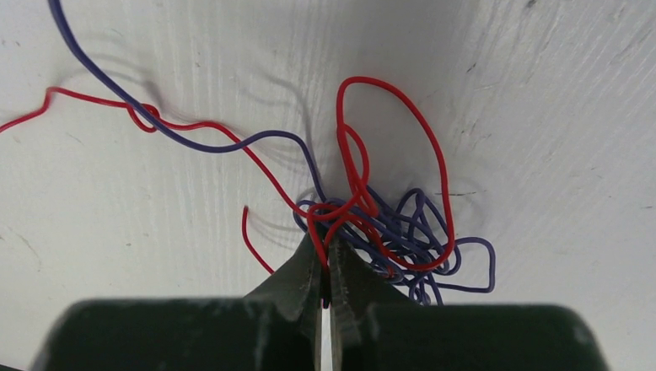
- How far from the camera would you say pixel <502, 237> is? Tell me briefly.
- Pixel <502, 237> lies at roughly 13.9 cm from the camera.
- how far away is pixel <346, 149> from the camera in this shot
Tell me briefly.
- The photo places pixel <346, 149> at a depth of 12.4 cm.
- Give me the range from the camera to pixel <486, 247>. Answer in a sentence.
- Relative to the camera, pixel <486, 247> sits at a depth of 14.3 cm.
- Range to pixel <221, 70>? Tell me briefly.
- Pixel <221, 70> lies at roughly 11.6 cm from the camera.
- How far away from the viewer does pixel <599, 258> sit? Tell me briefly.
- Pixel <599, 258> sits 13.7 cm from the camera.
- Looking at this photo, what's the depth of pixel <579, 235>? Tell me briefly.
- The z-distance from the camera to pixel <579, 235> is 13.2 cm.
- I'd like the distance from the camera to pixel <88, 271>. Answer in a sentence.
- From where the picture was taken, pixel <88, 271> is about 21.1 cm away.
- Roughly how far is pixel <221, 70> from pixel <346, 149> in the actual scene? Tell me briefly.
- Pixel <221, 70> and pixel <346, 149> are 4.8 cm apart.
